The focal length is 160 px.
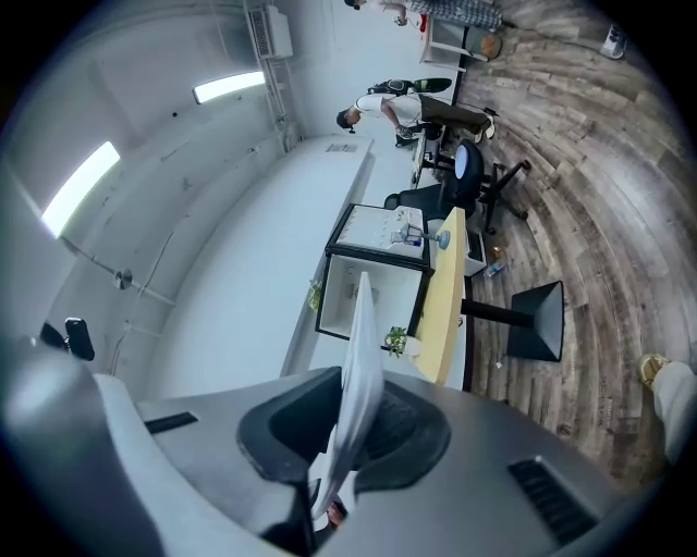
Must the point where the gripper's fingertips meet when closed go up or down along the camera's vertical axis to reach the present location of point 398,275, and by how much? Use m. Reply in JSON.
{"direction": "up", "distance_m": 0.087}

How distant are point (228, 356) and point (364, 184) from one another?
2441mm

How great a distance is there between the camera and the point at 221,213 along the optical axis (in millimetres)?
1803

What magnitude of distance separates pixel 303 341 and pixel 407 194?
1.61 m

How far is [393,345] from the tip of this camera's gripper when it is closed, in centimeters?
57.3

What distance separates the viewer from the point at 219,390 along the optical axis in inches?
39.40

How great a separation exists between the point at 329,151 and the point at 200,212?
221.5 cm

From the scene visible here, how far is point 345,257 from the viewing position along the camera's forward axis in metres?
0.74

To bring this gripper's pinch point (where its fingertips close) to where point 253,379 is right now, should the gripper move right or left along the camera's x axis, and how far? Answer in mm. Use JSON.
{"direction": "left", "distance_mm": 716}

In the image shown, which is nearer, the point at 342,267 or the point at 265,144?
the point at 342,267

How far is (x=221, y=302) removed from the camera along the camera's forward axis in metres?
1.33

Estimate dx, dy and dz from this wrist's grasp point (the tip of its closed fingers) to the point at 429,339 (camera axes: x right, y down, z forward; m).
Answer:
(0.287, 0.148, 0.413)

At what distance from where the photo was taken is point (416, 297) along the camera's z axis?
674mm

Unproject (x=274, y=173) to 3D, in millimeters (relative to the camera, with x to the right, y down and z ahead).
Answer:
(-1168, -1722, 2202)

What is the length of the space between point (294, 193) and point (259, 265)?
1104 millimetres

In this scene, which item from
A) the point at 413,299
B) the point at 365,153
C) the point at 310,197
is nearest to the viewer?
the point at 413,299

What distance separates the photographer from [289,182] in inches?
80.40

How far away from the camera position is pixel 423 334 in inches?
23.49

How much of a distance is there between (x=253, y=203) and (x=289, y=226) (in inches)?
32.60

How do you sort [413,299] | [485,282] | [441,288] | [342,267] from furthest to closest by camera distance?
[485,282] > [342,267] > [413,299] > [441,288]

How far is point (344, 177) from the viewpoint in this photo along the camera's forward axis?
198.6 cm

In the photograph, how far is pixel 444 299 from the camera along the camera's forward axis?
18.97 inches

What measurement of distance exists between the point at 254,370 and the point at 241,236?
56.38 inches

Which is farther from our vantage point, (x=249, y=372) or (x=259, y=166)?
(x=259, y=166)

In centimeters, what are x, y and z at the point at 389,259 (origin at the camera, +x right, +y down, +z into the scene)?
(16.9, -9.4, 67.1)

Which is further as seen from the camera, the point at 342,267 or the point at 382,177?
the point at 382,177

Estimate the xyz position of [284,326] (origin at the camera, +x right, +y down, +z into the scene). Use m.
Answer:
(-0.490, 0.345, 1.190)
